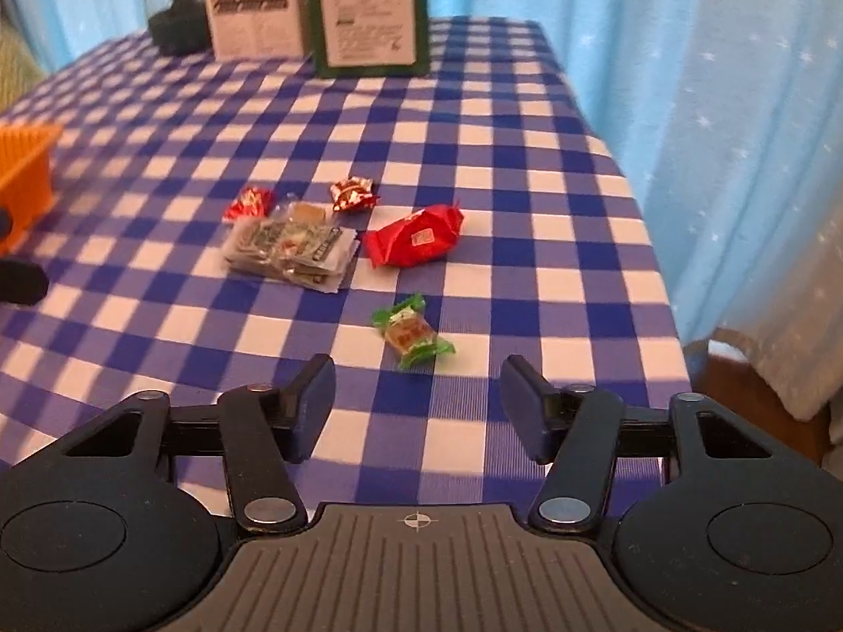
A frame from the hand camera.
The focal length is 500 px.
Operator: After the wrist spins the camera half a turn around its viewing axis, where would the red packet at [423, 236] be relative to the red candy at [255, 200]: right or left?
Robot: Left.
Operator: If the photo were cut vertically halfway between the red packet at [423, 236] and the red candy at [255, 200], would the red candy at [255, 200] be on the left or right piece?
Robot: Left.
